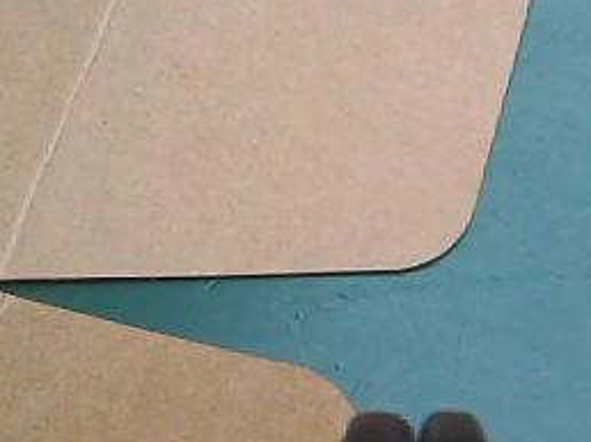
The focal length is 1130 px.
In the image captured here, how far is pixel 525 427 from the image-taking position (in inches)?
9.26

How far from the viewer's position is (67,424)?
0.24 meters

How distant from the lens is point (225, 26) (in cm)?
27.8

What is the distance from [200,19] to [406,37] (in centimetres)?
5.1

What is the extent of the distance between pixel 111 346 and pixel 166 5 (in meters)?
0.09

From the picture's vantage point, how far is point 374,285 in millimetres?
250

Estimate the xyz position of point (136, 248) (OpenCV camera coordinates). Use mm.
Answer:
(-35, 6, 255)

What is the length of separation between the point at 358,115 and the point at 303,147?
0.02 meters

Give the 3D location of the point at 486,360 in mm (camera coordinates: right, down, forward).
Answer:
(41, 30, 241)

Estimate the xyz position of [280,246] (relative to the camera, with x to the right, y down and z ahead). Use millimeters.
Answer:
(-3, 6, 254)

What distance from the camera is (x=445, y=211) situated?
0.842 ft

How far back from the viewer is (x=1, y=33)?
27.6 cm

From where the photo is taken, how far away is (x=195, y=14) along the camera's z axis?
27.9cm

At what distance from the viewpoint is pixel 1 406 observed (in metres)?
0.24

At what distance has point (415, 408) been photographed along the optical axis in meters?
0.24

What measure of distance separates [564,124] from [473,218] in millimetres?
34

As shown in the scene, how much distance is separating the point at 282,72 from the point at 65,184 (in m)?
0.06
